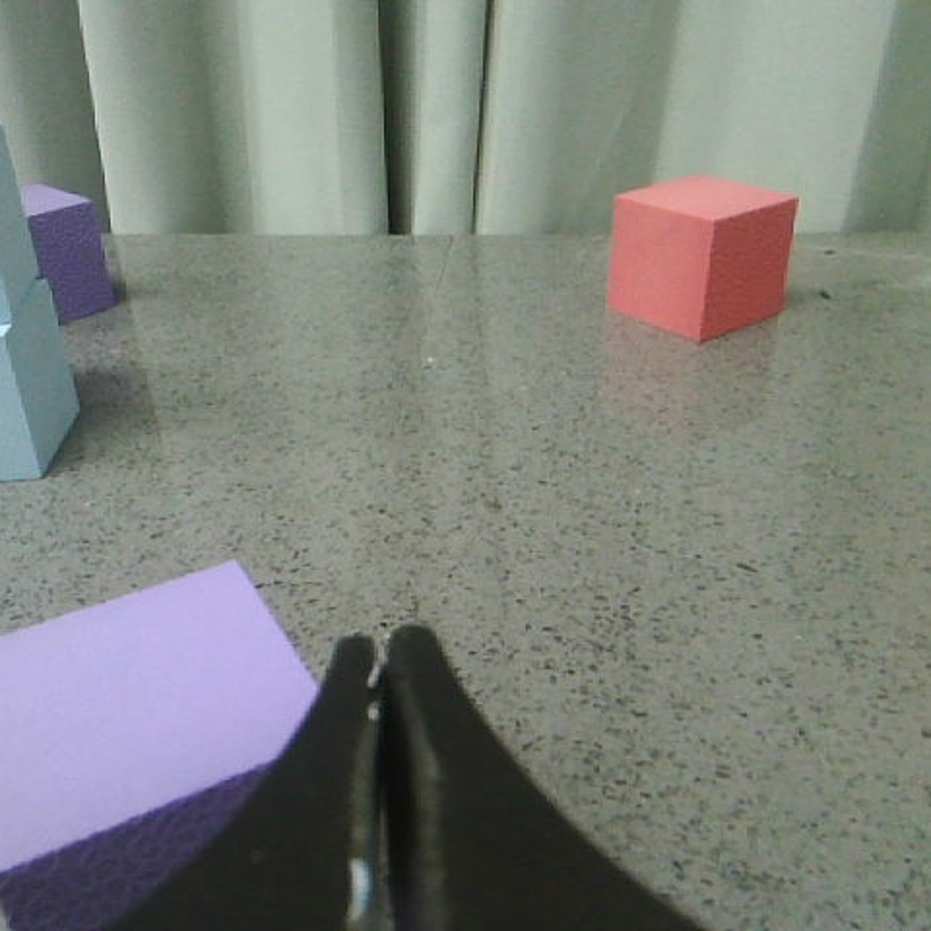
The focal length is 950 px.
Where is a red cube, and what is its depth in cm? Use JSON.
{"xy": [703, 255], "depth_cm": 44.3}
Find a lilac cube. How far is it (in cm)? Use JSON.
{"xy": [138, 728], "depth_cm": 17.5}
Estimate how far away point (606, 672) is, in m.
0.265
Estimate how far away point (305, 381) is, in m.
0.442
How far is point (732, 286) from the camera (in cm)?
45.6
